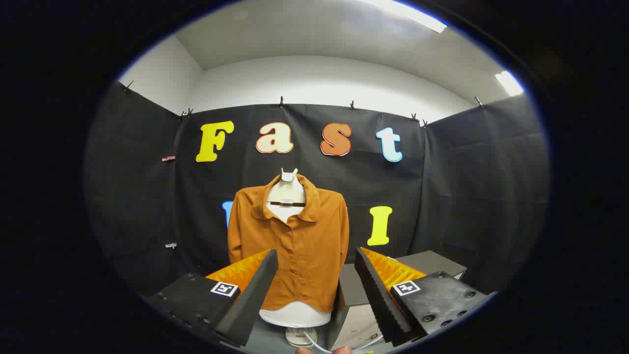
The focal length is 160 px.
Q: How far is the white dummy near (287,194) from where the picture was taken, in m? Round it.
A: 0.55 meters or so.
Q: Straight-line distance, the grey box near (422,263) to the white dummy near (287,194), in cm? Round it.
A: Somewhere around 70 centimeters.
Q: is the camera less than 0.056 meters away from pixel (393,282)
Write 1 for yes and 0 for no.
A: 0
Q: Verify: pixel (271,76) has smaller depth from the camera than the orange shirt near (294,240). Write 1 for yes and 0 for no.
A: 0
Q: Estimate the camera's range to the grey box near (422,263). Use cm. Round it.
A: Its depth is about 54 centimeters.
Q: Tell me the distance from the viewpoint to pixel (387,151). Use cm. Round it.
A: It's about 102 centimeters away.
